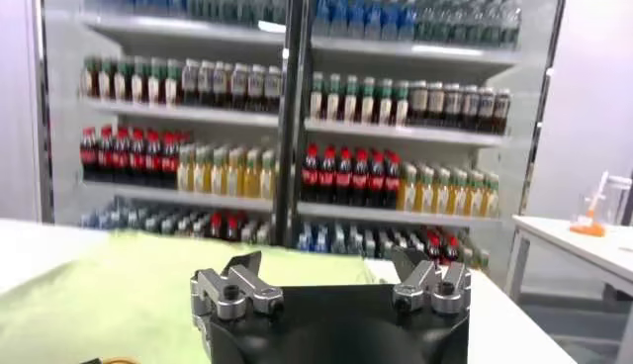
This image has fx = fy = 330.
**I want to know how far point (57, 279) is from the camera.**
Looks like 0.35 m.

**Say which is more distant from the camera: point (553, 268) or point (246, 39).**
Point (553, 268), I'd say.

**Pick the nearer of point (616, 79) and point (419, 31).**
Point (419, 31) is the nearer one.

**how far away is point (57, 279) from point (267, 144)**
Just about 1.00 m.

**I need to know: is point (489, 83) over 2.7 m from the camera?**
No.

